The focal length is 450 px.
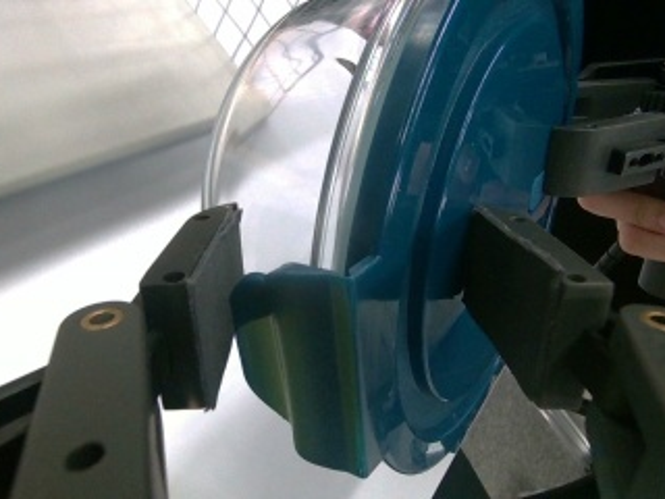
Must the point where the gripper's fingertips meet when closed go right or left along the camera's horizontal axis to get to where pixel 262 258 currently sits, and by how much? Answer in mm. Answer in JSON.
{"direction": "left", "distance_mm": 21}

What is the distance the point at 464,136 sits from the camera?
0.096 meters

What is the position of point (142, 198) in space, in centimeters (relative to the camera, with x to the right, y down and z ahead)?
(-12.1, -3.3, 28.6)

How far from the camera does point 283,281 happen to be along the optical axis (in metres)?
0.085

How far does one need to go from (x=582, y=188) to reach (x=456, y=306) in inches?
2.88

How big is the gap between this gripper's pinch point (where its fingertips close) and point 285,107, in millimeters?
37

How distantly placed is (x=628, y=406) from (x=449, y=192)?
51 millimetres

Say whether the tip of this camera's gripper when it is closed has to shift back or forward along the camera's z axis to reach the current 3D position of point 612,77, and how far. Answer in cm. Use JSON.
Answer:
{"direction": "forward", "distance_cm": 11.2}

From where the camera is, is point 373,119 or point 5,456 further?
point 373,119

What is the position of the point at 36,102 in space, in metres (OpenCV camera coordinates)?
(-0.173, -0.086, 0.259)

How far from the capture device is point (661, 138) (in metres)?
0.155

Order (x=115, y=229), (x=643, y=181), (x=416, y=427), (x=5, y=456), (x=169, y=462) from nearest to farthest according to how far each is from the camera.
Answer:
(x=5, y=456), (x=416, y=427), (x=643, y=181), (x=169, y=462), (x=115, y=229)

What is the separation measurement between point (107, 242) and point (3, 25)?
14.8cm

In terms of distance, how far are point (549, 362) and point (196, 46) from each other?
1.157 feet

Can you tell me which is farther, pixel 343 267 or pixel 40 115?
pixel 40 115

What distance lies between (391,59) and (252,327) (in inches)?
2.46

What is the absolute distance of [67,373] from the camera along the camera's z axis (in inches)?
2.39

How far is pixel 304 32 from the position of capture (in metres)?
0.124

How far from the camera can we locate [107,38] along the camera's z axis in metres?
0.306

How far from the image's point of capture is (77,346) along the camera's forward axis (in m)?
0.066

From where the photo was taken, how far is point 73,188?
26.5 cm

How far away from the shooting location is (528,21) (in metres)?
0.113

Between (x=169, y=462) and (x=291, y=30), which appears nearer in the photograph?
(x=291, y=30)

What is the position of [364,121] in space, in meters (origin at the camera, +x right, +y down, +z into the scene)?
(0.006, -0.024, 0.086)

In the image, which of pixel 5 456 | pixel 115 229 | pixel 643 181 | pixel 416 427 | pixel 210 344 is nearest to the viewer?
pixel 5 456

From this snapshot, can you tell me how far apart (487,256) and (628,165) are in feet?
0.301

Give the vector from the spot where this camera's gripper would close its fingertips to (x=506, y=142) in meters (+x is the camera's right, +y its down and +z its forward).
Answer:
(0.043, -0.024, 0.014)
